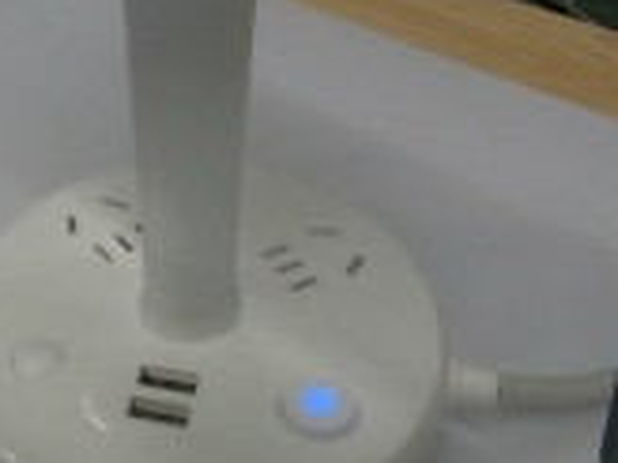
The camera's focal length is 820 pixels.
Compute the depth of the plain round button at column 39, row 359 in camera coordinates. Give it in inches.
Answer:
Around 6.9 inches.
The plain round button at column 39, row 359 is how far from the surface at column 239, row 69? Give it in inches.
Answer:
Around 3.1 inches.
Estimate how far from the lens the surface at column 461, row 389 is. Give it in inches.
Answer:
Around 7.7 inches.
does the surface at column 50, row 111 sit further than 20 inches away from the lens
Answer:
No.
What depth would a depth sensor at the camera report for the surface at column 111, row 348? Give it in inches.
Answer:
Around 7.1 inches.
